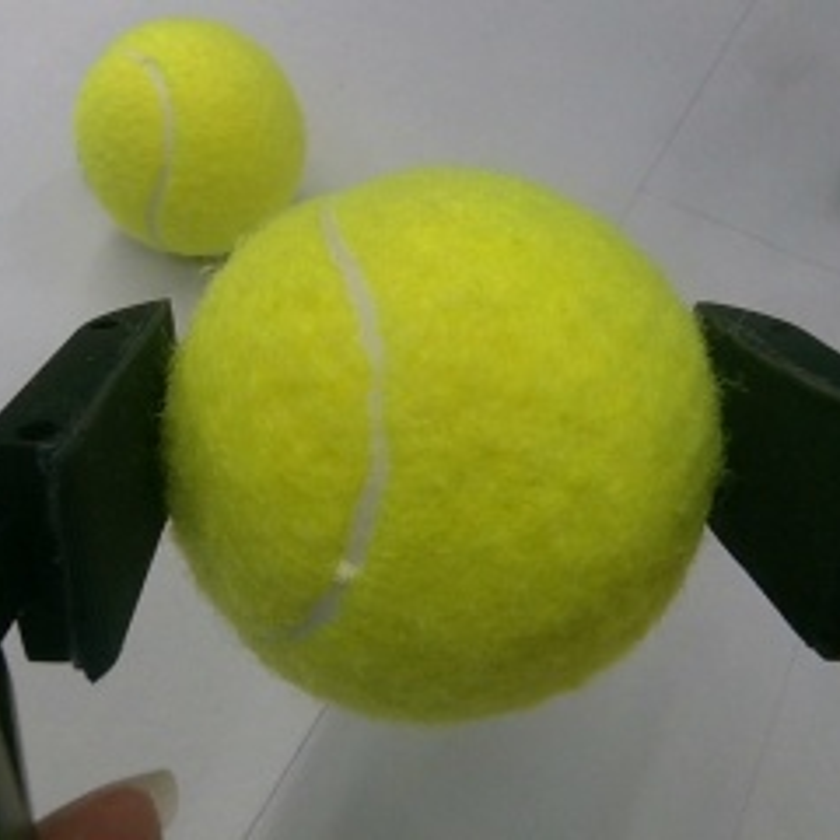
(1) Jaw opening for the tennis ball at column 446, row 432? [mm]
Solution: Probably around 68 millimeters.
